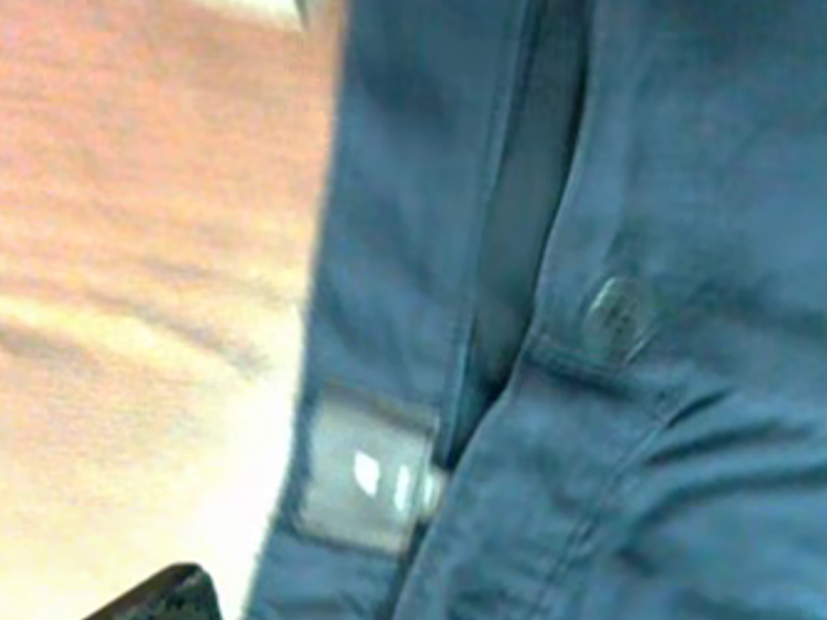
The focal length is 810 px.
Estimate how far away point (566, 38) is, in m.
0.19
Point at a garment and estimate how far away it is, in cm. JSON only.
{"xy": [813, 280], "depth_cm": 20.1}
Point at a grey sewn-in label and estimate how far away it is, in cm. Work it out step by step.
Pixel: (376, 482)
Edge pixels: (308, 457), (440, 490)
Apparent size = √((440 - 308)² + (490 - 457)²) = 136 px
Real size ≈ 3.6 cm
Depth = focal length · real size / apparent size = 810 · 3.6 / 136 = 21.4 cm
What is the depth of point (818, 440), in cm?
21.1
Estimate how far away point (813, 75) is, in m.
0.19
